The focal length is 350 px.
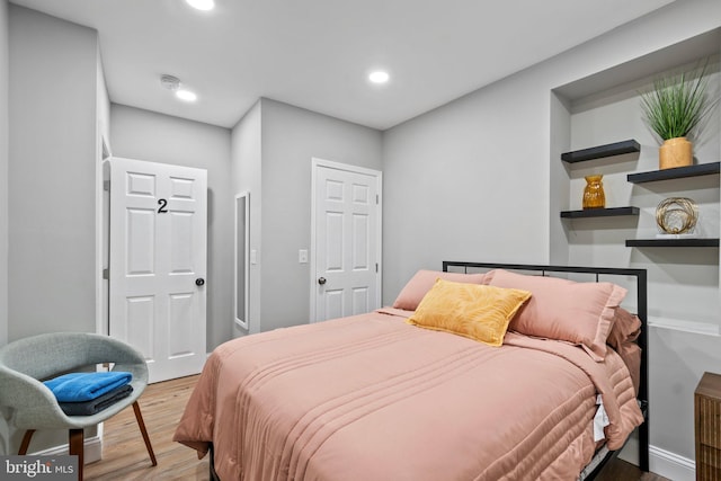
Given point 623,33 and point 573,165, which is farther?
point 573,165

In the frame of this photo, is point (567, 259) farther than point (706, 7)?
Yes

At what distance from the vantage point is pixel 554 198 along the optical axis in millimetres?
2520

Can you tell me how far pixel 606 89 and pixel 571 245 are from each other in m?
1.13

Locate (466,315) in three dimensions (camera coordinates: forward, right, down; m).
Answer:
(2.05, 0.63, 0.44)

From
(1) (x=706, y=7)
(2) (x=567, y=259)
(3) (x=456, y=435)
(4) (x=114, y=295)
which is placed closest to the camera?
(3) (x=456, y=435)

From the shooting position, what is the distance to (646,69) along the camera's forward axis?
2.21 m

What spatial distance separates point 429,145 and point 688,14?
1.92 m

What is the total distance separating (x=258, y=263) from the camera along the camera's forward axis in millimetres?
3111

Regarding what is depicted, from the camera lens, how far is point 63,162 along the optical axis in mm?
2037

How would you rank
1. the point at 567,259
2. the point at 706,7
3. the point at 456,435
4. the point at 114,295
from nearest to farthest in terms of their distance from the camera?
the point at 456,435
the point at 706,7
the point at 567,259
the point at 114,295

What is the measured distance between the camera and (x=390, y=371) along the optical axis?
1466mm

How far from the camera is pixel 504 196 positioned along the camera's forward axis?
9.12ft

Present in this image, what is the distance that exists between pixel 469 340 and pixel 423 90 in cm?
213

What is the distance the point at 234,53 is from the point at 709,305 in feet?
11.1

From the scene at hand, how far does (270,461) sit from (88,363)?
158cm

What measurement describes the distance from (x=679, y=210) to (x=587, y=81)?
102cm

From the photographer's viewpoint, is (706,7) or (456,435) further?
(706,7)

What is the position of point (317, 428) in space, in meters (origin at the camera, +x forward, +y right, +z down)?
(1.07, -0.13, 0.58)

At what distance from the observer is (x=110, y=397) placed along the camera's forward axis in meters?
1.78

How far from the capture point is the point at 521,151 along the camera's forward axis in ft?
8.77

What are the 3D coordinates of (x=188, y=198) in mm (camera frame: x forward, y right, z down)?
(3473, -1715, -416)

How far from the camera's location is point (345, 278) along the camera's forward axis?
364 centimetres
